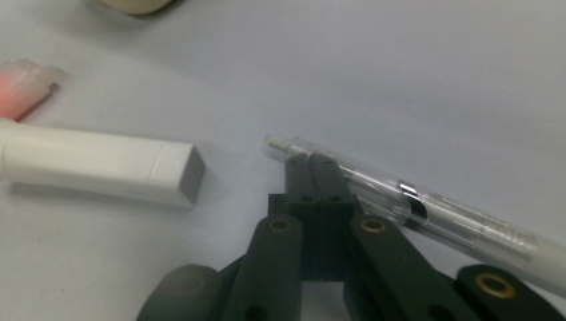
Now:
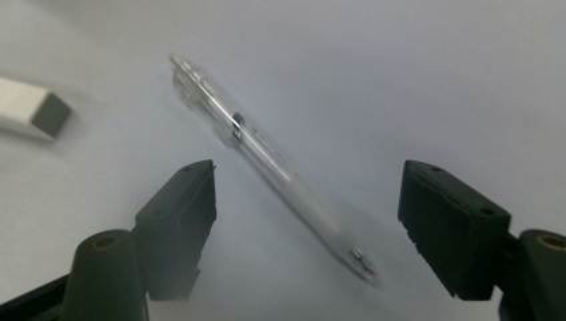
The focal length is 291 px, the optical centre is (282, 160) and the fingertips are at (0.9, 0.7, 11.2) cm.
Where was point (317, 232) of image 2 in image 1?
out of view
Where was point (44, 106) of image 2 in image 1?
[188, 164]
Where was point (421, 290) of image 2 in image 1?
out of view
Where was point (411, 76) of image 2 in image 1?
out of view
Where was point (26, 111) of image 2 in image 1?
[173, 174]
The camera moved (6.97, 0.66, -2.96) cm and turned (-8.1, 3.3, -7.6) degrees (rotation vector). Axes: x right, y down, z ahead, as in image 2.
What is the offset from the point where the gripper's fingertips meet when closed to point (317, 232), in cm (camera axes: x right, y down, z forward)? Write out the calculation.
Same point in image 1: out of view, so can't triangulate
Estimated depth ≈ 13.3 cm
Right of the camera = (x - centre x) × depth / focal length = (317 - 282) × 13.3 / 291 = 1.6 cm
Down from the camera = (y - centre y) × depth / focal length = (232 - 160) × 13.3 / 291 = 3.3 cm
Offset = (right, down, depth) - fingertips = (1.6, 3.3, 13.3) - (0.9, 0.7, 11.2) = (0.7, 2.6, 2.1) cm
Between the fingers? no
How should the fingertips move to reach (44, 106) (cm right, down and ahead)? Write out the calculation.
Same point in image 1: (188, 164)
Lens distortion: small
Without the rotation = (188, 164) rotated by (8.1, -3.3, 7.6) degrees = (171, 108)
Parallax in x = 171 - 44 = 127 px
Pixels from centre = 171 - 282 = -111 px
Depth = (focal length × move right - pixels from centre × move ahead) / parallax = (291 × 6.97 - (-111) × (-2.96)) / 127 = (2028.27 - 328.56) / 127 = 1699.71 / 127 = 13.4 cm
Right of the camera = (x - centre x) × depth / focal length = (44 - 282) × 13.4 / 291 = -11.0 cm
Down from the camera = (y - centre y) × depth / focal length = (106 - 160) × 13.4 / 291 = -2.5 cm
Offset = (right, down, depth) - fingertips = (-11.0, -2.5, 13.4) - (0.9, 0.7, 11.2) = (-11.9, -3.2, 2.2) cm
Between the fingers? no
